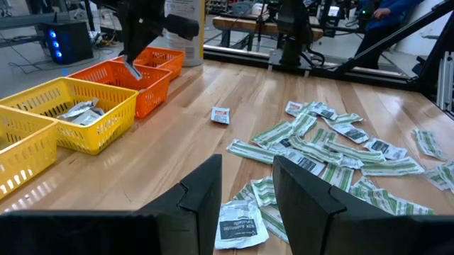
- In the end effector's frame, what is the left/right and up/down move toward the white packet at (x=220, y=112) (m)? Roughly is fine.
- 0.03 m left, 0.07 m down
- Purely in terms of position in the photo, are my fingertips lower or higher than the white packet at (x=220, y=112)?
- Lower
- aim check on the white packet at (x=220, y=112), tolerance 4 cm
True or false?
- False
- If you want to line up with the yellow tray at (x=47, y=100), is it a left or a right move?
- Left
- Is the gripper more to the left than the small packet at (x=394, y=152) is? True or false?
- True
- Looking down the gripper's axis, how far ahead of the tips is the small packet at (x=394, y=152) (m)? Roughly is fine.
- ~0.24 m
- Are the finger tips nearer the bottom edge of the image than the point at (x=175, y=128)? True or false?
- True
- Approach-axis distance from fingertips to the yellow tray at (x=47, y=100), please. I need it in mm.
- ~262 mm
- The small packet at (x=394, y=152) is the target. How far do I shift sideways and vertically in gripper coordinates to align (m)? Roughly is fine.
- 0.26 m right, 0.11 m down
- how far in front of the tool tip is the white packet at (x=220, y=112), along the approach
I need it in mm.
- ~331 mm
